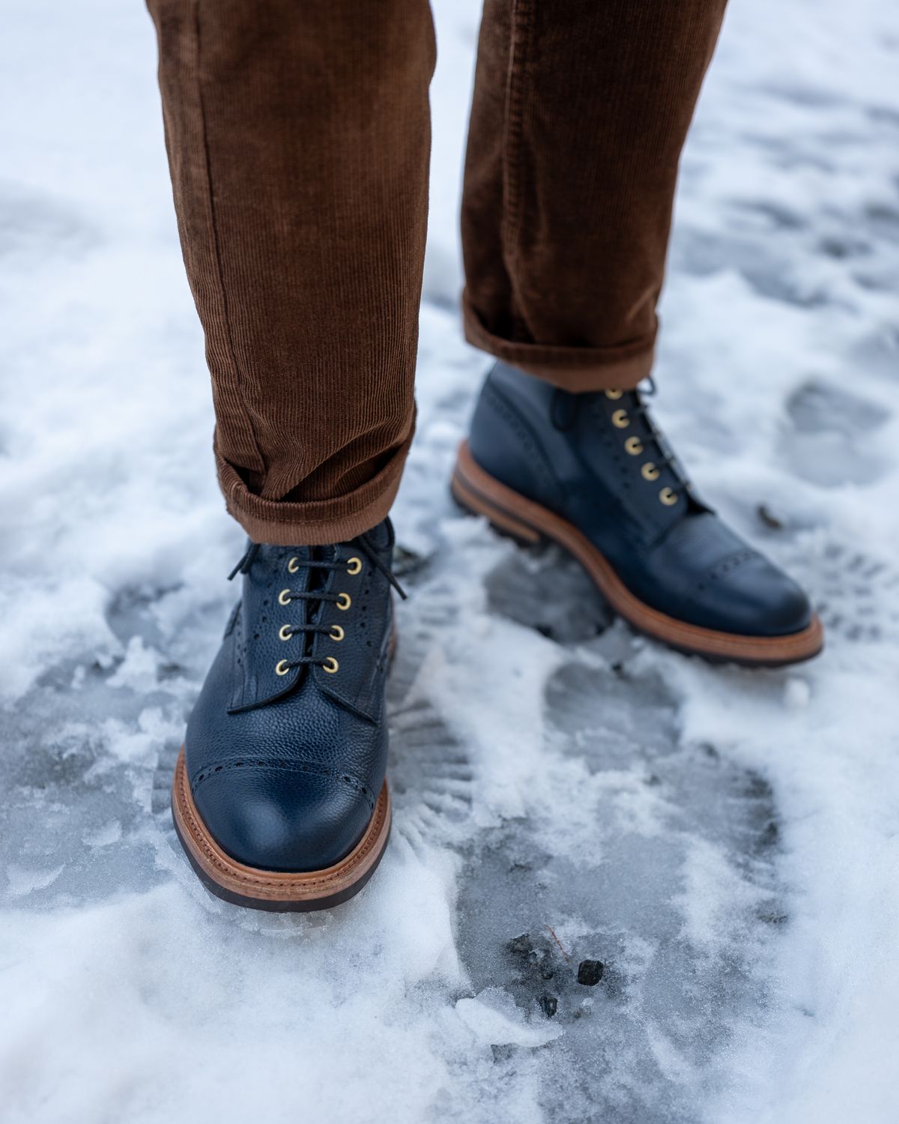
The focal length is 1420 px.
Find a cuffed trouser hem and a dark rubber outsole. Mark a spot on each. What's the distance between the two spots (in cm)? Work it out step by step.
Cuffed trouser hem: at (312, 512), depth ≈ 75.0 cm
Dark rubber outsole: at (613, 587), depth ≈ 95.5 cm
Gap in the image plane ≈ 18.7 cm
Depth gap = 95.5 - 75.0 = 20.5 cm
Distance = √(gap in the image plane² + depth gap²) = √(18.7² + 20.5²) = 27.7 cm
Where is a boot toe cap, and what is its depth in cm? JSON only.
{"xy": [283, 815], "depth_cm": 73.1}
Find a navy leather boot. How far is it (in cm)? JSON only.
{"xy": [294, 730], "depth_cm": 76.0}
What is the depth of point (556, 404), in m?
0.94
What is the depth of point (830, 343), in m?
1.26
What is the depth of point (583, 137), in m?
0.80
